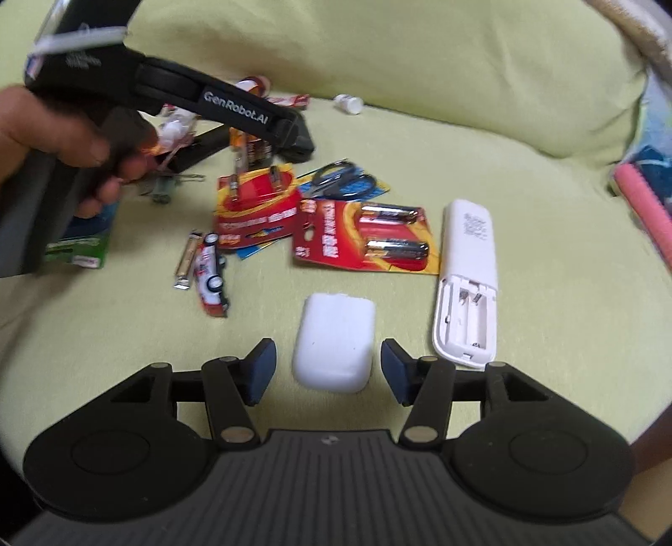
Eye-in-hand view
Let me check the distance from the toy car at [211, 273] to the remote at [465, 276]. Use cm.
Roughly 17.6 cm in a straight line.
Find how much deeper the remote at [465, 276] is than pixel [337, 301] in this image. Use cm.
By about 4.6 cm.
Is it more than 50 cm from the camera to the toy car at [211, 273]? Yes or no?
no
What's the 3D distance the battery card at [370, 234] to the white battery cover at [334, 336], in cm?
The distance is about 11.7 cm.
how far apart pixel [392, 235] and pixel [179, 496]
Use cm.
About 23.5 cm.
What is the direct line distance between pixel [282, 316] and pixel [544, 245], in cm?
It's about 29.5 cm.
